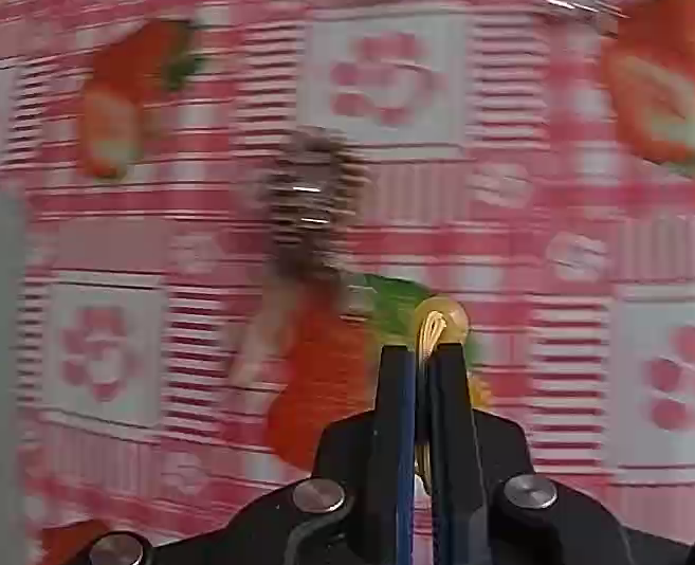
The spot at pixel <107, 26> or the spot at pixel <623, 313>: which one is farther away from the camera?
A) the spot at pixel <623, 313>
B) the spot at pixel <107, 26>

B) the spot at pixel <107, 26>

How much more distant than the spot at pixel <464, 507> is the spot at pixel <97, 152>?
A) 22.1 cm
B) 40.3 cm

A) 22.1 cm

How far off is the spot at pixel <580, 381> from whoever took this picture?
A) 22.3 cm
B) 13.3 cm
C) 37.2 cm

A) 22.3 cm

From the camera, how far is the spot at pixel <640, 236>?
A) 37.4 cm
B) 22.2 cm

B) 22.2 cm

I want to know how far the spot at pixel <287, 15> is from the camera.
A) 27.9 cm
B) 19.2 cm
C) 13.3 cm
D) 9.2 cm

A) 27.9 cm

